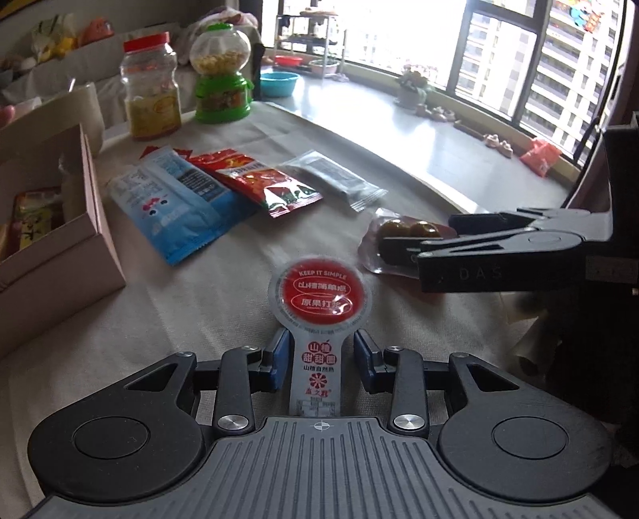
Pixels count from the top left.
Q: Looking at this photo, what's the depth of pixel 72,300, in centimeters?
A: Looks like 15 centimeters.
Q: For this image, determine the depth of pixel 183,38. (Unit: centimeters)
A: The camera is 116 centimeters from pixel 183,38.
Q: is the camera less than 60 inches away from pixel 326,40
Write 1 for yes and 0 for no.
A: 0
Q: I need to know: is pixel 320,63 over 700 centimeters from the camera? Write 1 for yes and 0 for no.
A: 0
